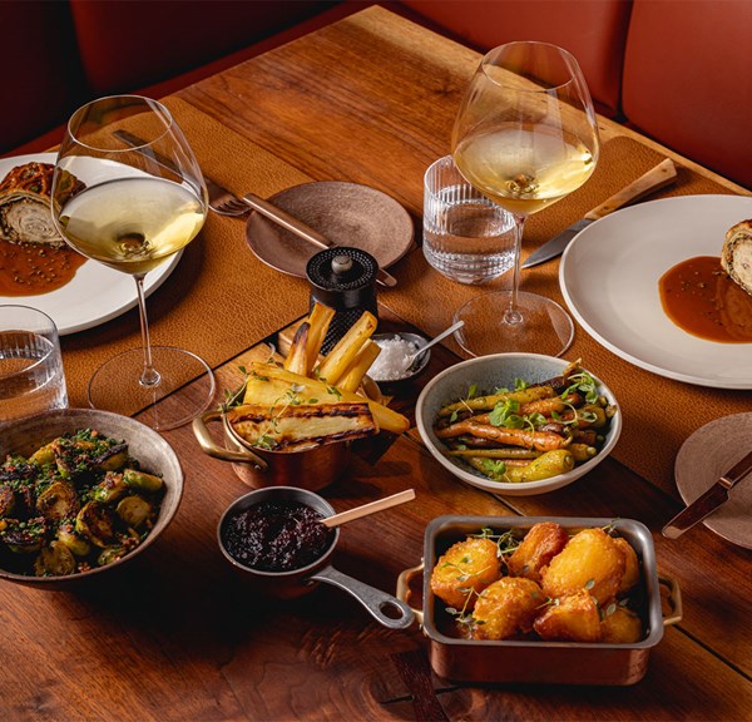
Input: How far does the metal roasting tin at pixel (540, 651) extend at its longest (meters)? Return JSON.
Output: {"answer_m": 0.158}
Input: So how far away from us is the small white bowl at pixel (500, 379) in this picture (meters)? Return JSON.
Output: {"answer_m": 1.030}
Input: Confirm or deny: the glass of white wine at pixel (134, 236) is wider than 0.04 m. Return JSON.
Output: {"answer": true}
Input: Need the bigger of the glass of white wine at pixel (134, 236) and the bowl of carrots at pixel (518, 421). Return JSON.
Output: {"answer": "glass of white wine"}
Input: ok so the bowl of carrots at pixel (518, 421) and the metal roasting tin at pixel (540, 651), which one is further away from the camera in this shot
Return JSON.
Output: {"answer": "bowl of carrots"}
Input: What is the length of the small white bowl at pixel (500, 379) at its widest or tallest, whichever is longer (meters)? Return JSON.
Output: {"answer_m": 0.135}
